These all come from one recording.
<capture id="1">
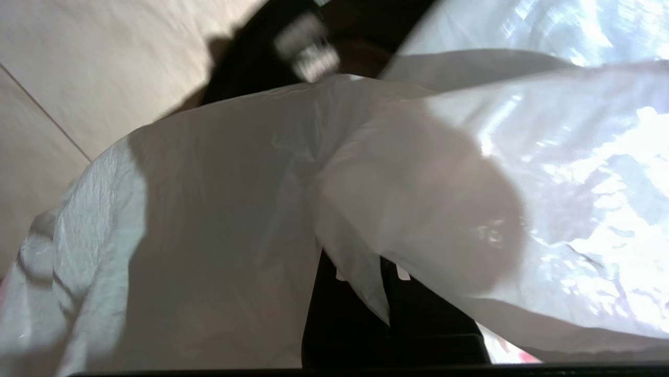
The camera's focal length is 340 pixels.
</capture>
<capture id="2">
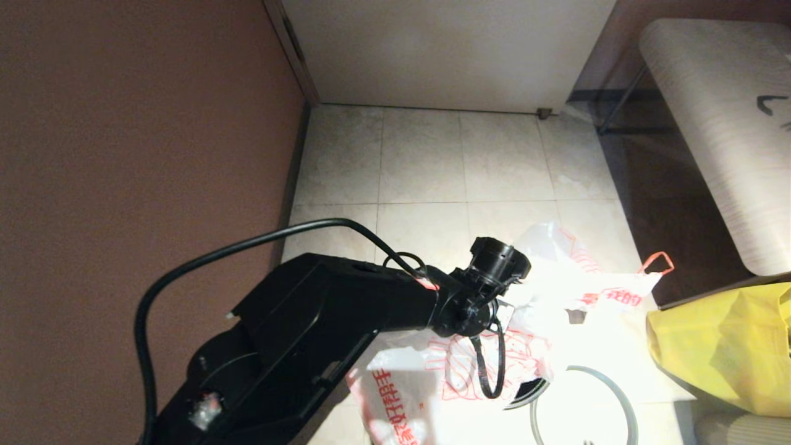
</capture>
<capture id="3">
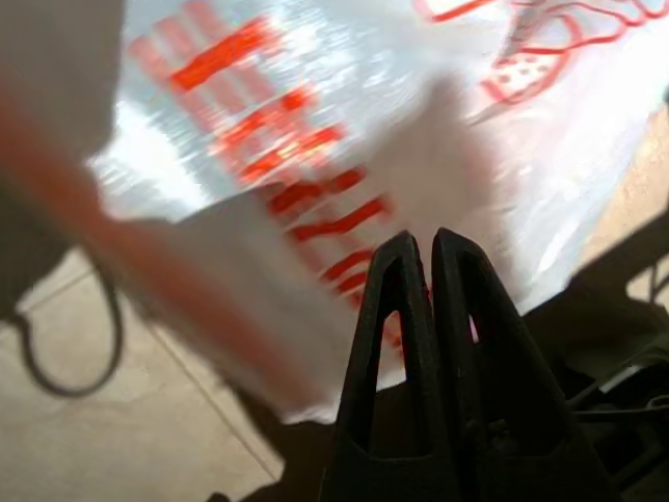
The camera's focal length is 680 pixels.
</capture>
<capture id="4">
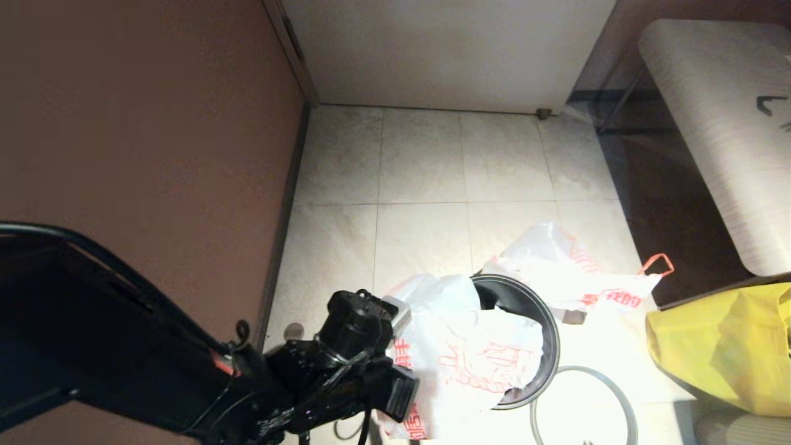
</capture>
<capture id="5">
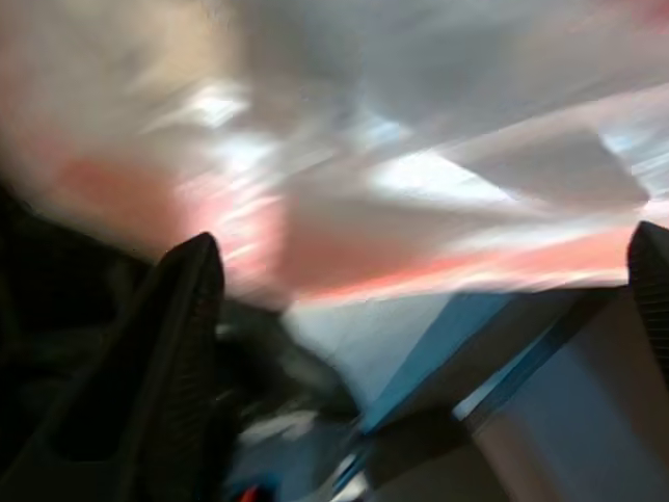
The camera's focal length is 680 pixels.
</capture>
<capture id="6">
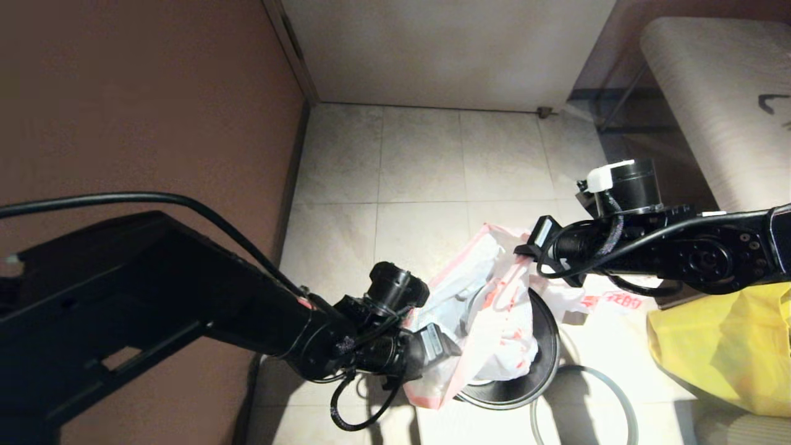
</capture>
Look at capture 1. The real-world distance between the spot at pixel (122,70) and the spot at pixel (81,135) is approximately 9.3 centimeters.
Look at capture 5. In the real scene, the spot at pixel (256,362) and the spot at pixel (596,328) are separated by 94.5 centimeters, point to point.
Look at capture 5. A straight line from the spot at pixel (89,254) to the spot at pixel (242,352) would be 12.0 centimeters long.
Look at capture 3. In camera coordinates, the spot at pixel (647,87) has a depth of 25.4 centimeters.
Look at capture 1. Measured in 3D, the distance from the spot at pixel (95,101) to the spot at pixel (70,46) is 5.9 centimeters.
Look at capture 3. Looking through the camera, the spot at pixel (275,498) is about 60.0 centimeters away.
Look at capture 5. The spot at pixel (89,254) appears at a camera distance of 45.2 centimeters.
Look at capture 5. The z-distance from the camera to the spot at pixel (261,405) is 42.7 centimeters.
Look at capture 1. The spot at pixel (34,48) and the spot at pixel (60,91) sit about 4.6 centimeters from each other.
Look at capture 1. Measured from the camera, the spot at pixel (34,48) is 36.2 centimeters away.
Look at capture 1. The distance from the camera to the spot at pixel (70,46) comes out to 36.7 centimeters.
